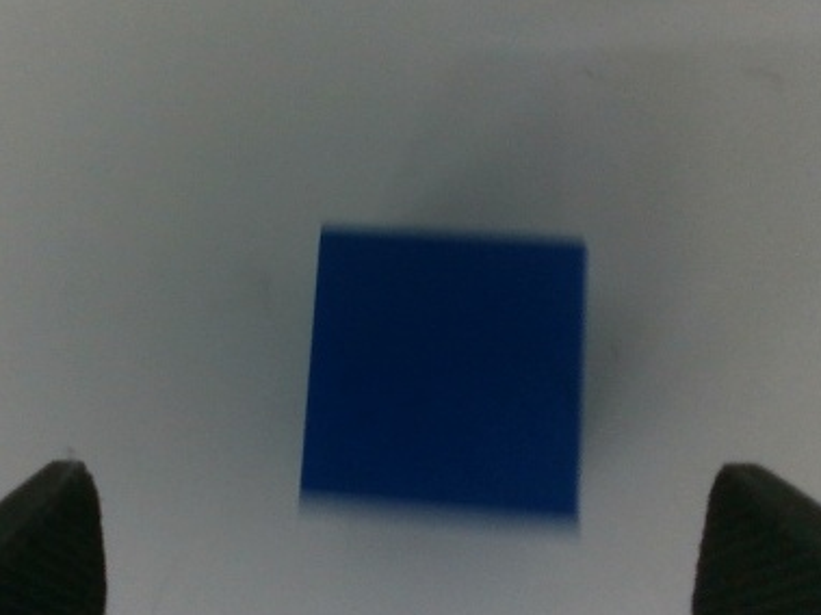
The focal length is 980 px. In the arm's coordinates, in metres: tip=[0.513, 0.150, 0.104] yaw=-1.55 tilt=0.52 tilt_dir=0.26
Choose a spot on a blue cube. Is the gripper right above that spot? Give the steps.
Blue cube: pixel (442, 399)
Going straight down, the gripper lands at: (427, 503)
Offset right in the image: about 0.003 m
Offset up in the image: about 0.019 m
Image right, in the arm's axes = (cos(yaw), sin(yaw)) = (cos(-1.55), sin(-1.55)) = (0.021, -1.000)
Image up, in the arm's axes = (-sin(yaw), cos(yaw)) = (1.000, 0.021)
Move = offset right * image right + offset up * image up = 0.003 * (0.021, -1.000) + 0.019 * (1.000, 0.021) = (0.019, -0.003) m
New position = tip + move = (0.513, 0.150) + (0.019, -0.003) = (0.532, 0.147) m
Length of the move = sqrt(0.019^2 + (-0.003)^2) = 0.019 m
Lined up (within 0.02 m)? 0.019 < 0.02, so yes
